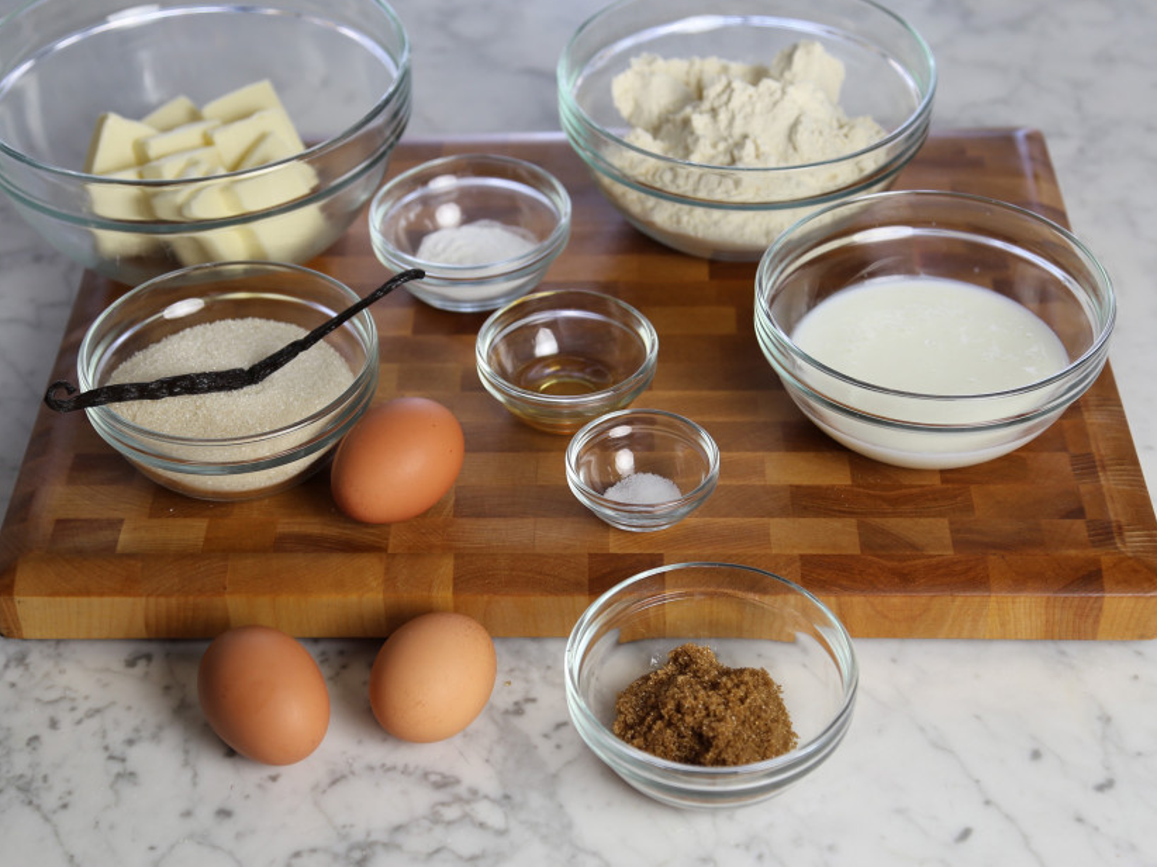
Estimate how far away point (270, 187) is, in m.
0.799
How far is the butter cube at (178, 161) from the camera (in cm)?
83.8
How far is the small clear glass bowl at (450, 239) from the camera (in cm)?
86.8
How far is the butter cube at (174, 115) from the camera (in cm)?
89.0
